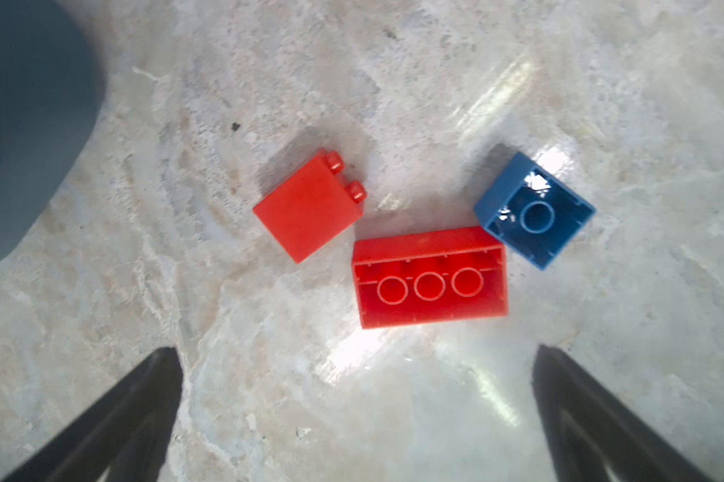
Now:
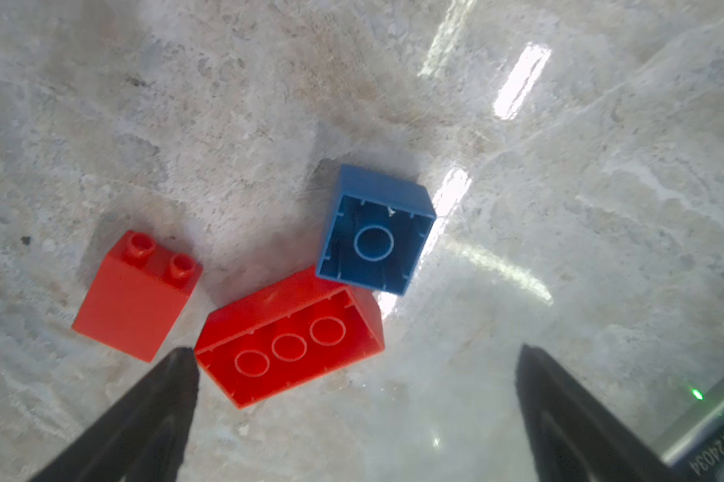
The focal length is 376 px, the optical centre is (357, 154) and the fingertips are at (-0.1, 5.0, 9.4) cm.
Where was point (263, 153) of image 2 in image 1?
[456, 122]
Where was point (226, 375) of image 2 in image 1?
[367, 293]
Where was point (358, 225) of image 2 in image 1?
[530, 198]
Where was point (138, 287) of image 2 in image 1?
[328, 192]
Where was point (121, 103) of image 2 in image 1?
[370, 46]
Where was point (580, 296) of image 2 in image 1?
[655, 337]
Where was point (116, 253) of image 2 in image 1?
[321, 157]
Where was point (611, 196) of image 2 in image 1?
[709, 255]
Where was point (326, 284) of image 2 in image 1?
[487, 238]
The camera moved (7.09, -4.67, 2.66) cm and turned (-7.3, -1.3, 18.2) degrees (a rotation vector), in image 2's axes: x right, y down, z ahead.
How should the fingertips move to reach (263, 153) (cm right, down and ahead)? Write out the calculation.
Match in image 1: (456, 122)
Lens distortion: small
With the camera's turn undone = (456, 122) rotated by (7.3, 1.3, -18.2) degrees = (444, 42)
Disparity in x = 444 − 263 = 181 px
Pixels from centre = 444 − 357 = 87 px
Depth = (focal length × move right − pixels from centre × move ahead) / disparity = (376 × 7.09 − 87 × 2.66) / 181 = (2665.84 − 231.42) / 181 = 2434.42 / 181 = 13.4 cm
Right of the camera = (x − centre x) × depth / focal length = (263 − 357) × 13.4 / 376 = -3.4 cm
Down from the camera = (y − centre y) × depth / focal length = (153 − 154) × 13.4 / 376 = 0.0 cm
Offset = (right, down, depth) − fingertips = (-3.4, 0.0, 13.4) − (-0.1, 5.0, 9.4) = (-3.3, -5.0, 4.0) cm
Would closing now pinch that exact spot? no
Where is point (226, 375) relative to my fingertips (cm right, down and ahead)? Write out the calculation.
Match in image 1: (367, 293)
Lens distortion: small
With the camera's turn undone = (367, 293) rotated by (7.3, 1.3, -18.2) degrees = (409, 231)
Disparity in x = 409 − 226 = 183 px
Pixels from centre = 409 − 357 = 52 px
Depth = (focal length × move right − pixels from centre × move ahead) / disparity = (376 × 7.09 − 52 × 2.66) / 183 = (2665.84 − 138.32) / 183 = 2527.52 / 183 = 13.8 cm
Right of the camera ≈ -4.8 cm
Down from the camera ≈ 7.6 cm
Offset = (right, down, depth) − fingertips = (-4.8, 7.6, 13.8) − (-0.1, 5.0, 9.4) = (-4.7, 2.6, 4.4) cm
Would closing now pinch that exact spot? no
